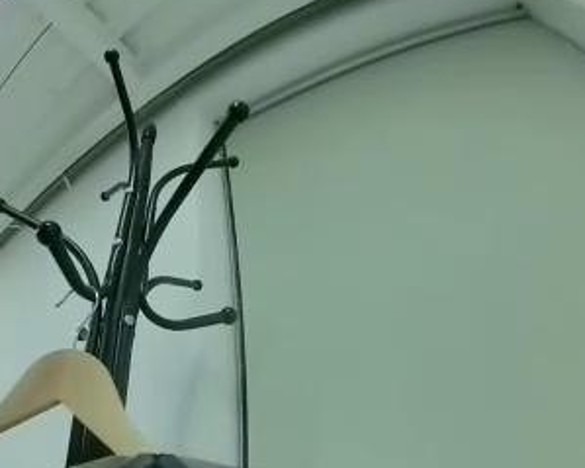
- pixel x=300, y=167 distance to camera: 42.0 inches
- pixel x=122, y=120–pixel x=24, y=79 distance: 25.5 inches
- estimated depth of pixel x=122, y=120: 53.8 inches
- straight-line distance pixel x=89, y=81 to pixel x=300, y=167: 49.2 inches
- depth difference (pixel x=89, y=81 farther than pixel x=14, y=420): 47.0 inches
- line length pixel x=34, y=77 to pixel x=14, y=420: 73.4 inches
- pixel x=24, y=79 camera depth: 45.7 inches
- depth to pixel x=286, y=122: 49.7 inches
